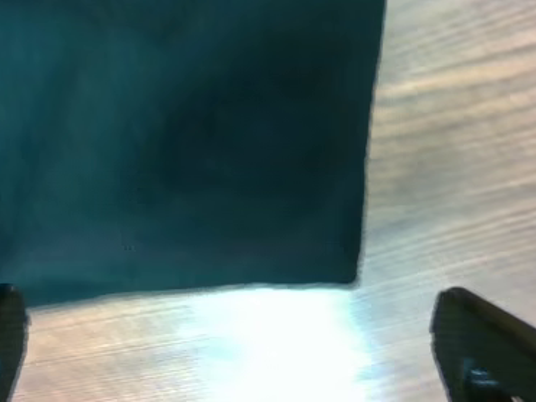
depth reading for the black fabric at (70,129):
24.0 centimetres.
lateral move to align with the black fabric at (70,129):
Left by 8.2 centimetres.
